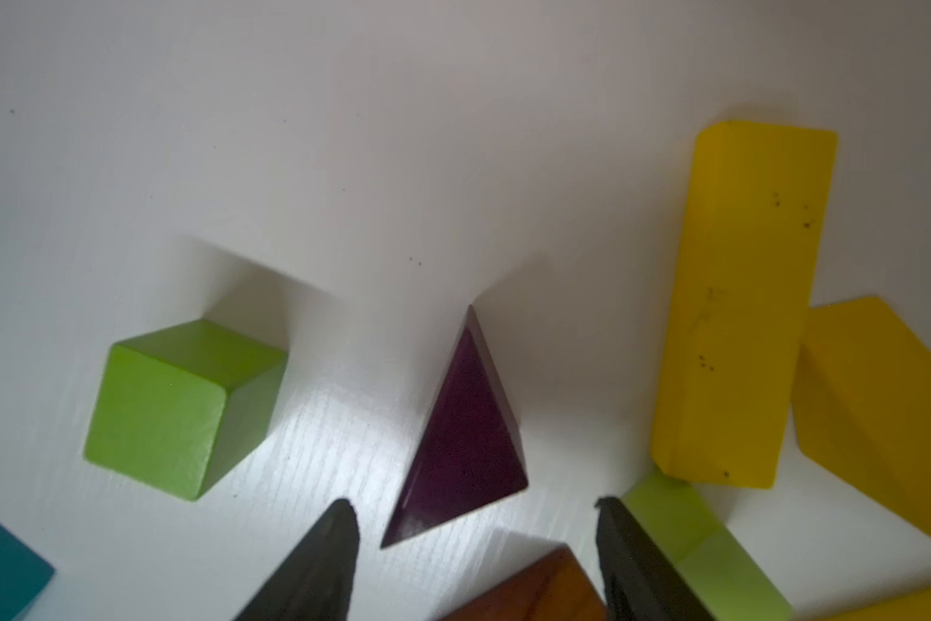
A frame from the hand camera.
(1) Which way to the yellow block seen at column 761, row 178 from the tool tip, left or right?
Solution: right
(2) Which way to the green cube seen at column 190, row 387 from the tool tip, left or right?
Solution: left
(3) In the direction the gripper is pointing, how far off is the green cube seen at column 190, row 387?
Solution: 0.6 in
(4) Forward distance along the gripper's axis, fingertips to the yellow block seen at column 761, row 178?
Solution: 1.9 in
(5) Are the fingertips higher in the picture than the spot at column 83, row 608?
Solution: yes
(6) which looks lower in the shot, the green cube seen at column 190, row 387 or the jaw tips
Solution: the jaw tips
